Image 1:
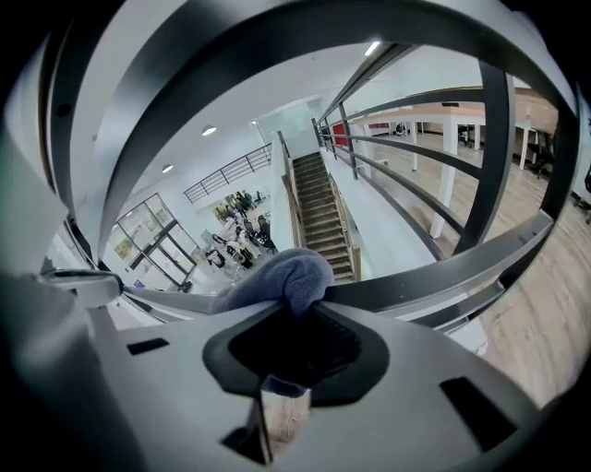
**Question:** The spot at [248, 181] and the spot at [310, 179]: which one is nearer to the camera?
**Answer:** the spot at [310, 179]

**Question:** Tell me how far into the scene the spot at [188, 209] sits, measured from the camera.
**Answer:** about 715 cm

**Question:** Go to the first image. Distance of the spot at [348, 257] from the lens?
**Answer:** about 383 cm

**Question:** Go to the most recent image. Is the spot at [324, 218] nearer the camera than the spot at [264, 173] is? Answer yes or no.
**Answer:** yes

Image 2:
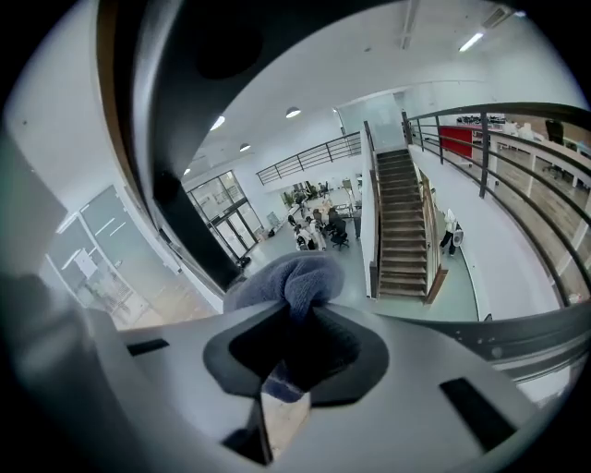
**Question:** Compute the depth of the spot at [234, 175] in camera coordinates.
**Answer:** about 743 cm

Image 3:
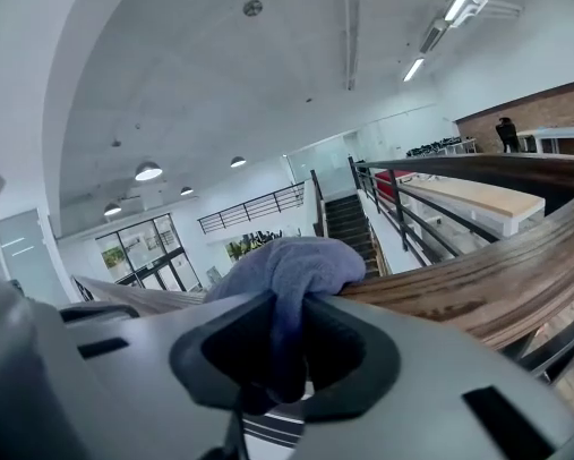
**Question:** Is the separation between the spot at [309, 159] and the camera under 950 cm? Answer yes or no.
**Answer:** yes

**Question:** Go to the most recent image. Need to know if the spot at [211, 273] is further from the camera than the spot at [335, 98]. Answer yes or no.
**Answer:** yes

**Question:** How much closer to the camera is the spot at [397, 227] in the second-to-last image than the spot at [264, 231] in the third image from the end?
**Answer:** 247 cm

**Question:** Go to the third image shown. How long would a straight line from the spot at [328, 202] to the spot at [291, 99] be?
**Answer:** about 383 cm

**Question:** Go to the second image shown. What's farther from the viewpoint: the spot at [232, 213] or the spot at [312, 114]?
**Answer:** the spot at [232, 213]

